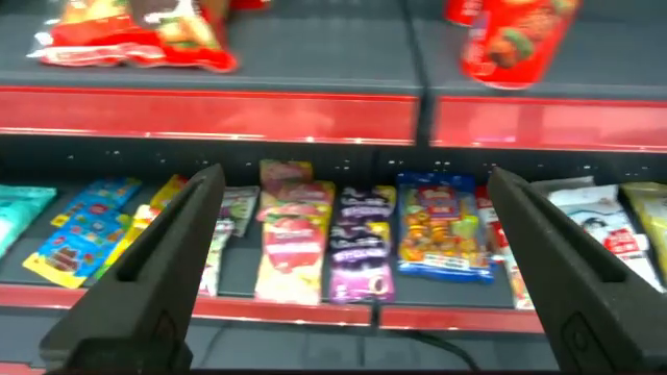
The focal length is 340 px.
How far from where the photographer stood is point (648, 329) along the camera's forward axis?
0.069 meters

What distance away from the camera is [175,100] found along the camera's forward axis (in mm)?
277

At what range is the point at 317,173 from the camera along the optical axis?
29.33 inches

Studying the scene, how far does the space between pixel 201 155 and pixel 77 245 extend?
10.81 inches

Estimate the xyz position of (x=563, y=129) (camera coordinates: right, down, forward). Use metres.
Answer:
(0.177, -0.051, 0.266)

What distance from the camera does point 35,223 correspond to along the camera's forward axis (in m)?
0.671

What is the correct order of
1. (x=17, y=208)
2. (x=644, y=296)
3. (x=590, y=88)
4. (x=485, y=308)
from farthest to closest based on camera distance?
(x=17, y=208) > (x=485, y=308) > (x=590, y=88) > (x=644, y=296)

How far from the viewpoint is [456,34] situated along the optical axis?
1.102 feet

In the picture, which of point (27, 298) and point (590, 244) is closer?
point (590, 244)

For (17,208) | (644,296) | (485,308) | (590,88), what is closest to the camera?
(644,296)

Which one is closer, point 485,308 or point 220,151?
point 485,308

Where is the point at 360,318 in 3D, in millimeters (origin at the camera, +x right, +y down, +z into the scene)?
(43, 210, 586)

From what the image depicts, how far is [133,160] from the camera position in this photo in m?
0.737

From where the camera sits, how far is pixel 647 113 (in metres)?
0.259

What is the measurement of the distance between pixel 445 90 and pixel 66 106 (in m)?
0.311

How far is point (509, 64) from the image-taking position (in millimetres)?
253

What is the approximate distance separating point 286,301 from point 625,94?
51.2cm

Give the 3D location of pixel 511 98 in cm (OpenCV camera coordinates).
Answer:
(13.5, -7.4, 26.2)

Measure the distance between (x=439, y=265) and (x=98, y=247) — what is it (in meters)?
0.614

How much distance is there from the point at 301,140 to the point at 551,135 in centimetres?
19.7

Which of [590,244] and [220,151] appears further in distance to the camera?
[220,151]

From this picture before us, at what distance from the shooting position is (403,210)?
2.163 feet

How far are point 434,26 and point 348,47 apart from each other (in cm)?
10.0
